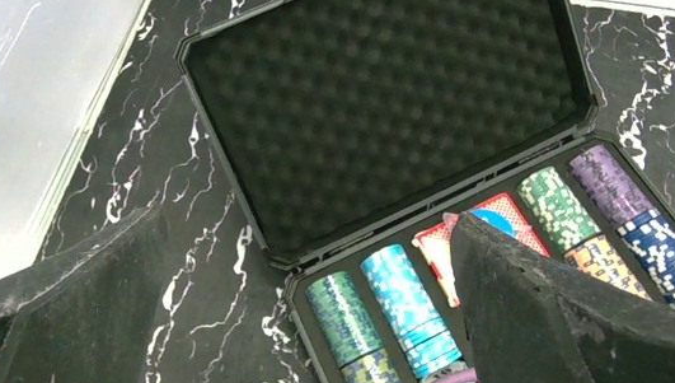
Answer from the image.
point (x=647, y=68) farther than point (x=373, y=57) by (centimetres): 12.5
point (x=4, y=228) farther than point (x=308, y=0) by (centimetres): 9.9
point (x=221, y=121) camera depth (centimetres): 44.6
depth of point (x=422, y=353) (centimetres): 43.1
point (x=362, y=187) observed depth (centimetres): 49.1
